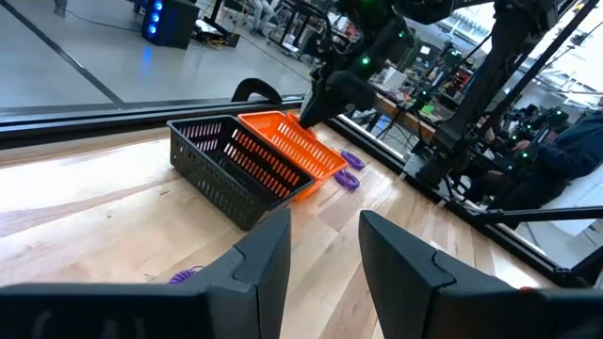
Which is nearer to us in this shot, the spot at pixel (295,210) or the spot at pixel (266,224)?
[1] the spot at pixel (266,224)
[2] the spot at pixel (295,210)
1
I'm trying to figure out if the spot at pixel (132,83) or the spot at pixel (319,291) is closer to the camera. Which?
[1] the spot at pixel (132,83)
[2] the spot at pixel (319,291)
2
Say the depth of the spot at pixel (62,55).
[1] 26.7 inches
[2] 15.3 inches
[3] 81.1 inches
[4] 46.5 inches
3
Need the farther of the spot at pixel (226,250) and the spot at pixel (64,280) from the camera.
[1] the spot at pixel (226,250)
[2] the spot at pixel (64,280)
1
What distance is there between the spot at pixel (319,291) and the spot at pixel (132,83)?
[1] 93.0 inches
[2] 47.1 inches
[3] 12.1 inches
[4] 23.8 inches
1
